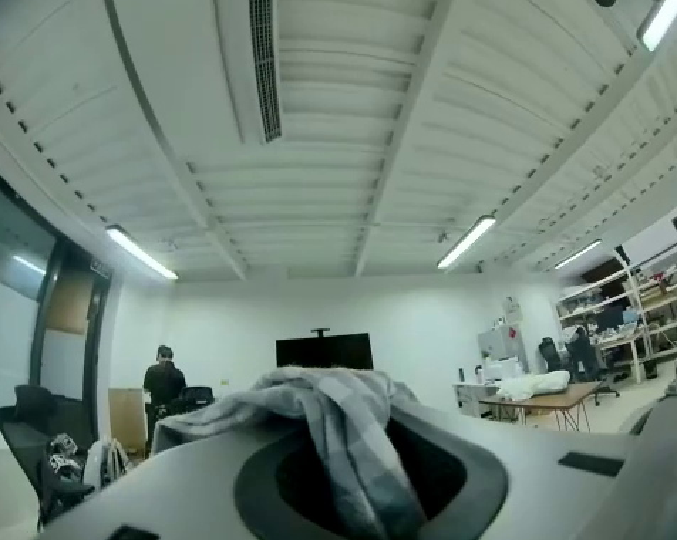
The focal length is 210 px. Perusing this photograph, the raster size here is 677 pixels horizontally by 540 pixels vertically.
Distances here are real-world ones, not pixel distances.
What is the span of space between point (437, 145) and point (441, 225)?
1241mm

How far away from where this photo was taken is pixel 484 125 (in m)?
1.421

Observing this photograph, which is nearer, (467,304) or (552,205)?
(552,205)

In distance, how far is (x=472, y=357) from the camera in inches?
120.57

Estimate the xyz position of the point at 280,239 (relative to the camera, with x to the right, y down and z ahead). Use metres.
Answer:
(-0.780, -0.417, 2.905)

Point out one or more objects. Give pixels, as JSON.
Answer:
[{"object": "cloth", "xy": [340, 428]}]

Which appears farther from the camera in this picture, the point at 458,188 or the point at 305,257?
the point at 305,257

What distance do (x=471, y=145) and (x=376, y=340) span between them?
110.49 inches

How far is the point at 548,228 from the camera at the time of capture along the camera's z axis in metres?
2.747

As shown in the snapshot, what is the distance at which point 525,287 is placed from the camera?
371.5cm

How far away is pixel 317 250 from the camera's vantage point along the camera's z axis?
3.255 meters

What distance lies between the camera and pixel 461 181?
202.0cm

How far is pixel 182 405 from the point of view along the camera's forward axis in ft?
4.666

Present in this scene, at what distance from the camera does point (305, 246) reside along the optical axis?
310.7 centimetres

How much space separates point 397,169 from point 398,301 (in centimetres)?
228.4

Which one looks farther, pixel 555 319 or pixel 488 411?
pixel 555 319

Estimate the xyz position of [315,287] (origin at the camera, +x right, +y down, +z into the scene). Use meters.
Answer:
(-0.385, 0.286, 3.495)

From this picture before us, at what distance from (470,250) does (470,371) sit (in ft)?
6.839
